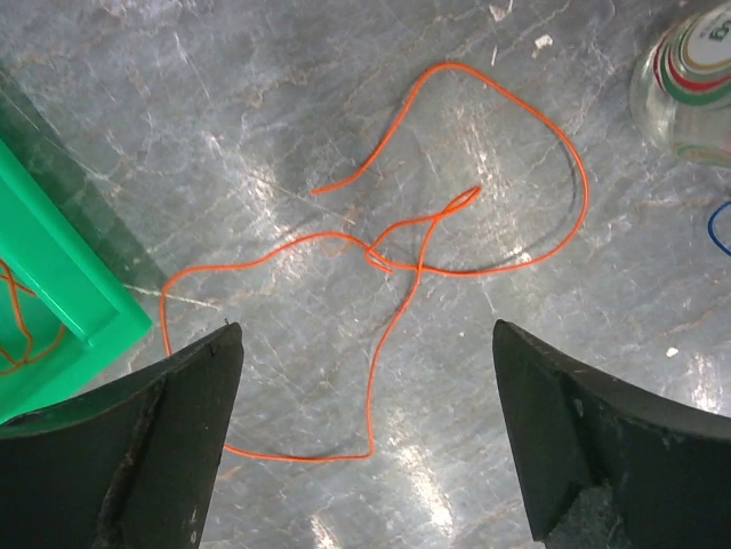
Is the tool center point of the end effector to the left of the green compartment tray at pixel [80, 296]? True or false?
False
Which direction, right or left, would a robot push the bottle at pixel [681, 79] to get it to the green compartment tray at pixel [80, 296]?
Left
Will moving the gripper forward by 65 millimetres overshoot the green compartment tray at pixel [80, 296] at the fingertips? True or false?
True
